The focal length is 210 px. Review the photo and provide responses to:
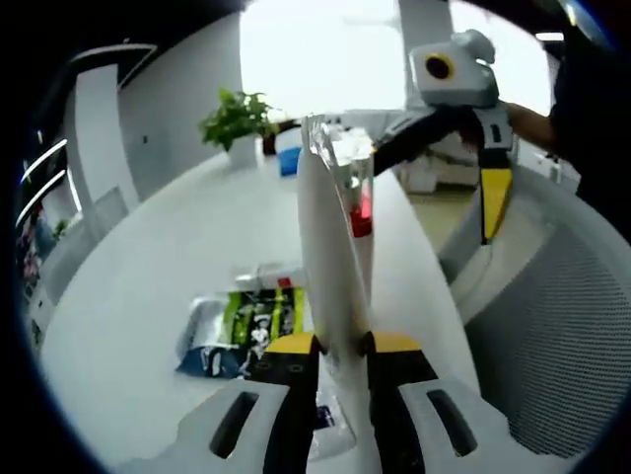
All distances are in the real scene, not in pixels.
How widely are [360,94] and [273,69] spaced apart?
3.078 ft

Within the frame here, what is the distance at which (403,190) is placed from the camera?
6.480 ft

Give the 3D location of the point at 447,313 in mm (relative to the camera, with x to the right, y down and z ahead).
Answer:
(121, 76, 196)

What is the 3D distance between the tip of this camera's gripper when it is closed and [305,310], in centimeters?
10.1

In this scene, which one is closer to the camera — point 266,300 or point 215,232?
point 266,300

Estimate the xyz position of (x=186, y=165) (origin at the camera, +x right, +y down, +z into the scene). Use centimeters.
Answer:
(-183.9, -95.9, 196.5)

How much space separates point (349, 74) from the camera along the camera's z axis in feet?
5.27

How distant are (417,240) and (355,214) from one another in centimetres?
21.7

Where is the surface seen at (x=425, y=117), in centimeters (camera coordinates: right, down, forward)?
(8.8, -12.4, 16.5)

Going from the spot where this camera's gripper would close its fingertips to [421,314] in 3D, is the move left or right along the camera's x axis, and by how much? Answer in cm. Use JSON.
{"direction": "right", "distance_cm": 9.3}

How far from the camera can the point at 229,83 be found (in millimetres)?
1499

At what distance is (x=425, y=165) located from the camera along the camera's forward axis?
5.988 ft

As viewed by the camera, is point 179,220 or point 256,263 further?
point 179,220

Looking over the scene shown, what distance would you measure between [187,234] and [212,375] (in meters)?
0.34

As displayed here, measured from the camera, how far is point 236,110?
2.190 feet

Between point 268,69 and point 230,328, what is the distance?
231.9cm

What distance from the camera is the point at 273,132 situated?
82.9 centimetres

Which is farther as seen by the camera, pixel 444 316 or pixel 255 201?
pixel 255 201

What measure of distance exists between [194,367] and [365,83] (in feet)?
7.76

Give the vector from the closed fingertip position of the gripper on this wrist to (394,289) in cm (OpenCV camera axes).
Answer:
(7.1, 0.3, 10.9)

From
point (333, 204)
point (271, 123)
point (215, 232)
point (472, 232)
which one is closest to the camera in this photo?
point (333, 204)

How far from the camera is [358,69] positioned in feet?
5.16

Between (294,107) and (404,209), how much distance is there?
2.01m

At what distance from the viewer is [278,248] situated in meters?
0.31

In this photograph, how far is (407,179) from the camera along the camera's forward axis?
191.0cm

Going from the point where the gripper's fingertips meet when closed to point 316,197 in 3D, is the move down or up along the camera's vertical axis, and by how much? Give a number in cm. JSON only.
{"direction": "up", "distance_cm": 6.7}

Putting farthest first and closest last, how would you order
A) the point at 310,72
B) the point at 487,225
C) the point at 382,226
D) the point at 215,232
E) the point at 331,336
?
the point at 310,72 → the point at 215,232 → the point at 382,226 → the point at 487,225 → the point at 331,336
